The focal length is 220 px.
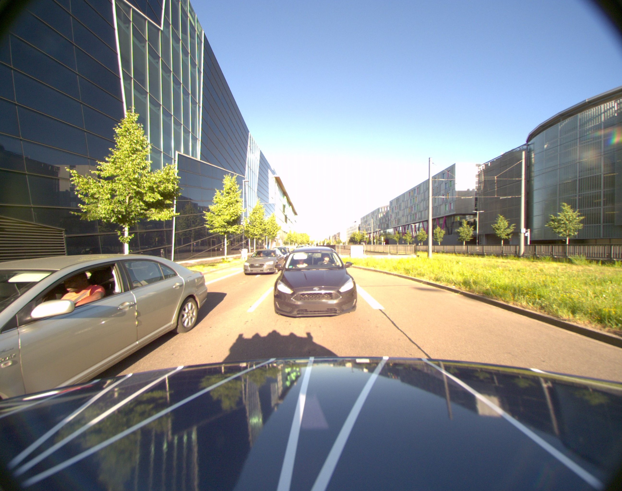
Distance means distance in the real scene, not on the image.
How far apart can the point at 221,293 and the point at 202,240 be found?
705 inches

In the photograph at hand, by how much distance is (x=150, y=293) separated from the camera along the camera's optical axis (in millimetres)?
3278

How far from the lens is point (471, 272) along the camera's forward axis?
10.7 m

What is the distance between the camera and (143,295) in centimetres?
311

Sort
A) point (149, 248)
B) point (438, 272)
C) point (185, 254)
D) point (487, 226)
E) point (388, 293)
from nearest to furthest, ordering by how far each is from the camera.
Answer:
point (388, 293) < point (438, 272) < point (149, 248) < point (185, 254) < point (487, 226)

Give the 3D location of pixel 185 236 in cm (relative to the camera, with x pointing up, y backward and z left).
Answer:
(108, -2010, 1170)

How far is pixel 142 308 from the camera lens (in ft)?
9.76

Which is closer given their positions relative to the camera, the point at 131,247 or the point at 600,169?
the point at 131,247

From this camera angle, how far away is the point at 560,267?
1425cm

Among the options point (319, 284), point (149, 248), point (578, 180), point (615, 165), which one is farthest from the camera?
point (578, 180)

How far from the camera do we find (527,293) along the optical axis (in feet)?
19.9

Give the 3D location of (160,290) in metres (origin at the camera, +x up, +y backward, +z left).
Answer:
(-0.68, -3.50, 2.43)

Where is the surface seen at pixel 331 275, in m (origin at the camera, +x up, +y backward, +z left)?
(-0.64, -5.09, -0.46)

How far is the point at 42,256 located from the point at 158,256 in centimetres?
714

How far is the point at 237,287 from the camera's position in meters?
8.99

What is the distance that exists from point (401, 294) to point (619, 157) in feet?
170

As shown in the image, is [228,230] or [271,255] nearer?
[271,255]

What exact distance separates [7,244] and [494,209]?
74.5 metres

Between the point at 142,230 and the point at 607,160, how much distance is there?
6196 cm

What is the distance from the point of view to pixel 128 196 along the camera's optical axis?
29.8ft

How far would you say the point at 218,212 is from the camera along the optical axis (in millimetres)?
18150

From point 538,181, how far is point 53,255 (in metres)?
68.0

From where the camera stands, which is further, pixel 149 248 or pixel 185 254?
pixel 185 254
